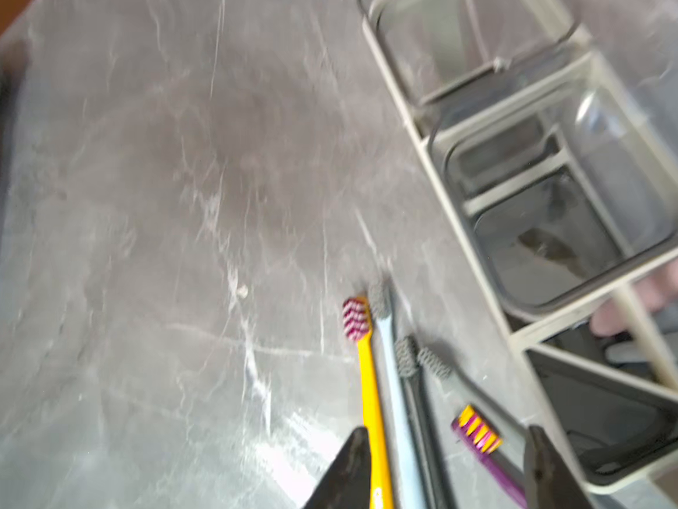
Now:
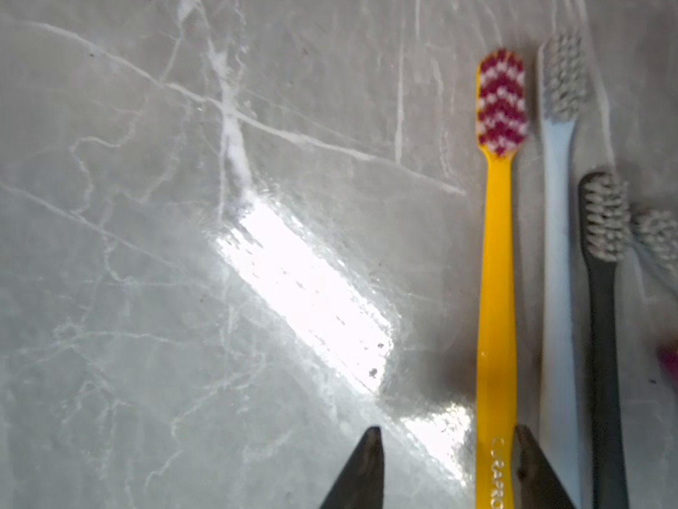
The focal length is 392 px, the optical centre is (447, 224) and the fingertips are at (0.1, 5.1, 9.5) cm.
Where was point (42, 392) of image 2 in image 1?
out of view
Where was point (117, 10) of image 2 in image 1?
[203, 311]
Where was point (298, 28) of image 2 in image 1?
[278, 303]
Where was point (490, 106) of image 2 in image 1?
[348, 320]
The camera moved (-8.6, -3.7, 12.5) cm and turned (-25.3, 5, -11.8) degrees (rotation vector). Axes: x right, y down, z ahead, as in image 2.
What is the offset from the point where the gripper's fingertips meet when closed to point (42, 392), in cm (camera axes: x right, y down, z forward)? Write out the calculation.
Match in image 1: out of view, so can't triangulate
Depth ≈ 12.8 cm
Right of the camera ≈ -13.2 cm
Down from the camera ≈ 5.1 cm
From the fingertips = (right, down, depth) − fingertips = (-13.2, 5.1, 12.8) − (0.1, 5.1, 9.5) = (-13.3, 0.0, 3.3) cm
Is that point where the fingertips would close? no
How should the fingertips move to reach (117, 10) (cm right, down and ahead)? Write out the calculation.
Match in image 1: (203, 311)
Lens distortion: small, but non-square pixels can throw off triangulation
Depth ≈ 11.4 cm
Right of the camera ≈ -9.6 cm
Down from the camera ≈ -5.8 cm
From the fingertips = (right, down, depth) − fingertips = (-9.6, -5.8, 11.4) − (0.1, 5.1, 9.5) = (-9.7, -10.9, 1.9) cm
Is that point where the fingertips would close? no
